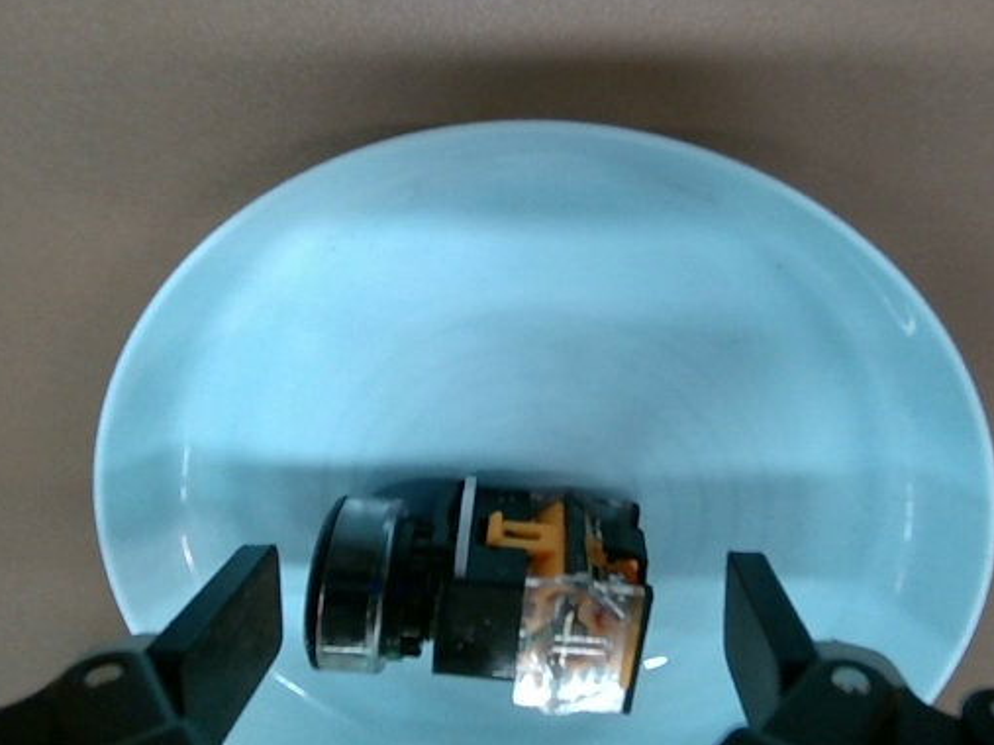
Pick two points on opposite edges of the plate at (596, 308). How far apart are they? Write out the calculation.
Physical span ~ 17.1 cm
Edges: (99, 441), (989, 441)
Span in the image = 989 - 99 = 890 px
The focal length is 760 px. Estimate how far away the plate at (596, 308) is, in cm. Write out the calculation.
Depth = focal length * physical span / span in the image = 760 * 17.1 / 890 = 14.6 cm
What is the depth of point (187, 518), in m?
0.165
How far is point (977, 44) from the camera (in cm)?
13.5
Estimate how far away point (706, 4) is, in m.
0.134
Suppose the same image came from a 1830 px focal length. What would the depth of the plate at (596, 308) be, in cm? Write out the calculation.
Depth = focal length * physical span / span in the image = 1830 * 17.1 / 890 = 35.2 cm
